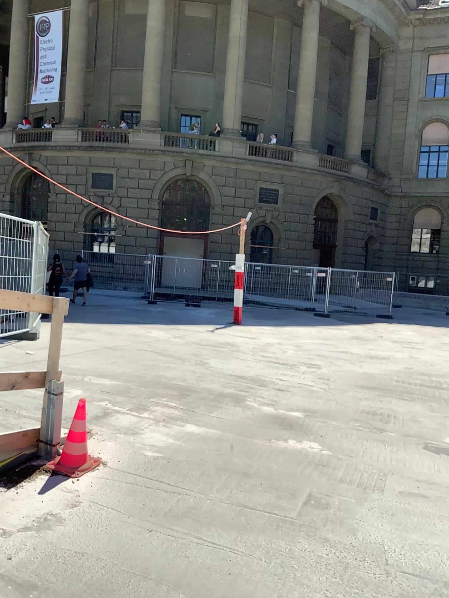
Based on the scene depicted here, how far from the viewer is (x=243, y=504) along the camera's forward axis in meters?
3.04

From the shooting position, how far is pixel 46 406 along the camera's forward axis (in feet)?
11.7

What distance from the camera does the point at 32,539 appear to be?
259cm

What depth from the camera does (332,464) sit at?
3641 mm

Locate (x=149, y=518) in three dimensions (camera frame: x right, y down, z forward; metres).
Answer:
(-0.43, 1.26, 2.85)

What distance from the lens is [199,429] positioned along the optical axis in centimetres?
416

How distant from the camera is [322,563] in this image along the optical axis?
2.53 m

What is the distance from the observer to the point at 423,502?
3215mm

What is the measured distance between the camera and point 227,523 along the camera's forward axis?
9.30 ft

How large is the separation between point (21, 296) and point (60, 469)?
118cm

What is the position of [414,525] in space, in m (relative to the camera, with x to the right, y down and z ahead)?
(1.10, 1.33, 2.92)

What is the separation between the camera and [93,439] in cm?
388

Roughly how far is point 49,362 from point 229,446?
1493mm

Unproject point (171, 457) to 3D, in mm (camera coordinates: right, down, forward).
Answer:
(-399, 1171, 3650)

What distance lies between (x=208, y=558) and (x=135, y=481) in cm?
91
